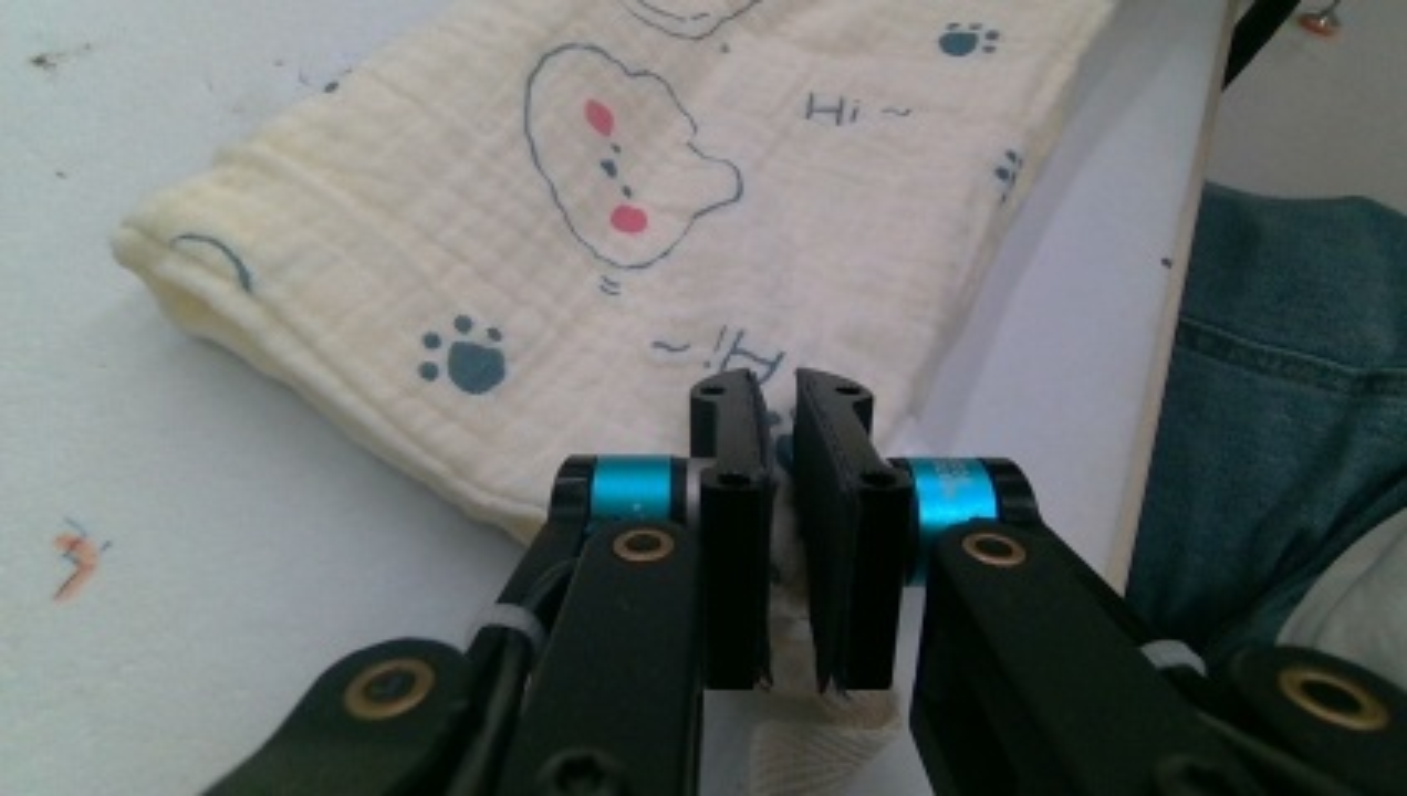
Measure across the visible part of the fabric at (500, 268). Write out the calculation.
True size ≈ 15.9 cm
Opposite edges: (127, 268), (983, 268)
Size in pixels = 983 − 127 = 856 px
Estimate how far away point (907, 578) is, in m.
0.08
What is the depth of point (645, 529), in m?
0.07
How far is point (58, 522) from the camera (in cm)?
11.5
